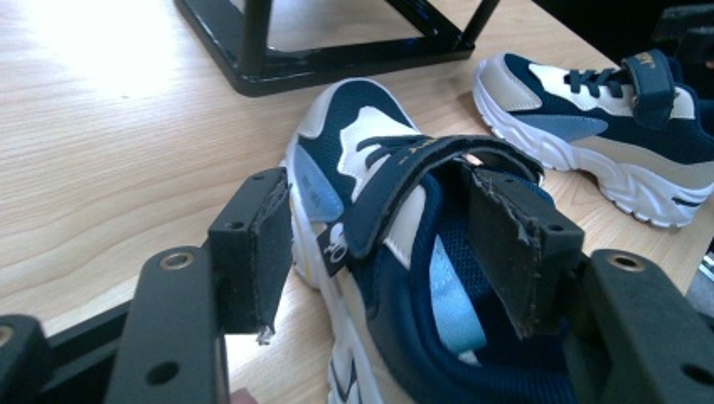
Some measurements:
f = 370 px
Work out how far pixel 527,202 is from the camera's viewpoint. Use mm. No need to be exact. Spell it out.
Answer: eighty-seven millimetres
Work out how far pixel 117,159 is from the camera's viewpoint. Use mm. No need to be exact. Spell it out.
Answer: one hundred ninety-one millimetres
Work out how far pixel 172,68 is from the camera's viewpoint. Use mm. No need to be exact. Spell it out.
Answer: two hundred forty-two millimetres
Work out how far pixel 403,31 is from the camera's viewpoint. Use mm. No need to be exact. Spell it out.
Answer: three hundred seventy-nine millimetres
